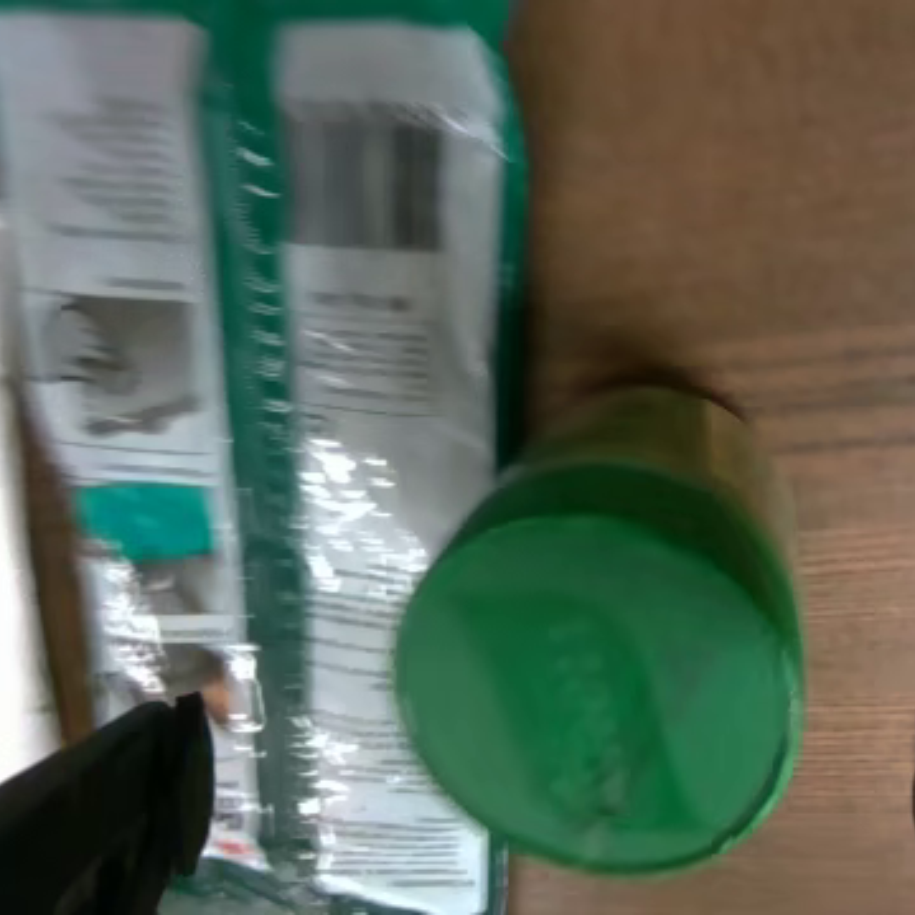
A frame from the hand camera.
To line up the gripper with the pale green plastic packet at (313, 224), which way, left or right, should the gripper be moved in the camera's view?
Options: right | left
left

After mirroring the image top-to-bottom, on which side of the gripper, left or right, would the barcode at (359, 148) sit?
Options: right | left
left

